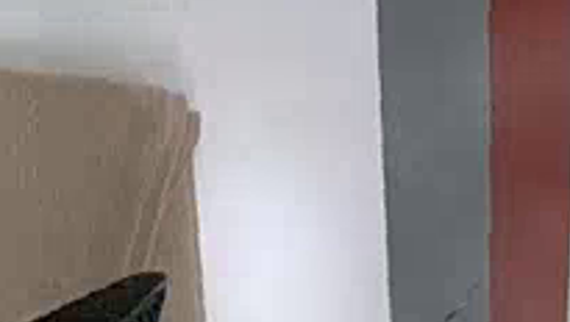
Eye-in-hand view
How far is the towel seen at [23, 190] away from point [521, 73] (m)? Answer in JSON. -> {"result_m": 2.29}
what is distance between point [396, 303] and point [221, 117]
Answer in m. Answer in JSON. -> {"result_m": 1.69}
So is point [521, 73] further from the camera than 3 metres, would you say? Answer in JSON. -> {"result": false}
